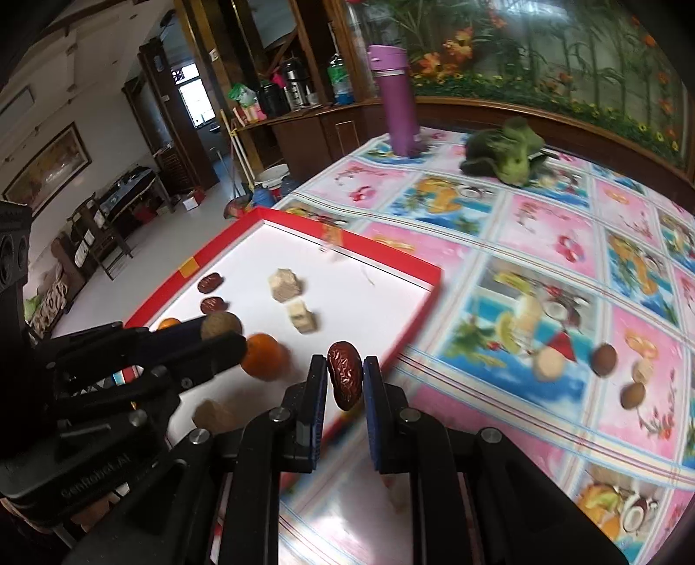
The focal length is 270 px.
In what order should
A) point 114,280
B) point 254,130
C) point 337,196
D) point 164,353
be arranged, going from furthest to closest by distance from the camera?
point 114,280 → point 254,130 → point 337,196 → point 164,353

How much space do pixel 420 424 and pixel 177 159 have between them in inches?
160.48

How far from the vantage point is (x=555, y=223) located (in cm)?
23.7

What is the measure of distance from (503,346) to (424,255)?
117 mm

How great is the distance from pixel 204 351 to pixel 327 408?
100 mm

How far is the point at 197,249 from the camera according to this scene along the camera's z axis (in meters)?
1.947

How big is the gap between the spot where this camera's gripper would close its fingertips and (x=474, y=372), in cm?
9.8

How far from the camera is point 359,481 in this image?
134 mm

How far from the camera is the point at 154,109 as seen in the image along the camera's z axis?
2.515 meters

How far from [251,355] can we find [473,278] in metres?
0.192

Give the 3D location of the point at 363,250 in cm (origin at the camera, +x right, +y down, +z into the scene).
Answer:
(1.8, -4.0, 24.7)

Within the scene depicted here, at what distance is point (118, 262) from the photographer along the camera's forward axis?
2448 mm

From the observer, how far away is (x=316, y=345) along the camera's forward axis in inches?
8.05

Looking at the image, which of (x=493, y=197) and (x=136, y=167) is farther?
(x=136, y=167)

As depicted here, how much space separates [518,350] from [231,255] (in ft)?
1.043

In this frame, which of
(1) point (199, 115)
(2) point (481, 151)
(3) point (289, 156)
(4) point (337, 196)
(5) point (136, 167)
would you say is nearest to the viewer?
(2) point (481, 151)

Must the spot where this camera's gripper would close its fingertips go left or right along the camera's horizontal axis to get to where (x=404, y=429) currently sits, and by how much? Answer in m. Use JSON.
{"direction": "right", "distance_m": 0.017}

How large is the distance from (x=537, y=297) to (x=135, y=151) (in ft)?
16.997

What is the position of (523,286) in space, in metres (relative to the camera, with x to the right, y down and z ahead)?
(0.157, -0.007, 0.197)

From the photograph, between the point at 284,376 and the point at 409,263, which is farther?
the point at 409,263

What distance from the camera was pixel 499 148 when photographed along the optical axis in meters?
0.264

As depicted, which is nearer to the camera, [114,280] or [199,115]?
[114,280]

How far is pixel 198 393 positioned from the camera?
192mm

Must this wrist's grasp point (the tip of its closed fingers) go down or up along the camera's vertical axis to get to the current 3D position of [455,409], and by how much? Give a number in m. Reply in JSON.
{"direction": "down", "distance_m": 0.039}

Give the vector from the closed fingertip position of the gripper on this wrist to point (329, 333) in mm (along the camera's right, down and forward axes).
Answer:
(-13, -5, 80)

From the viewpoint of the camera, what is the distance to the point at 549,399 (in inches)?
5.22

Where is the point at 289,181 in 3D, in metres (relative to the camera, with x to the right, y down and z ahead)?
(-0.338, -0.688, 1.508)
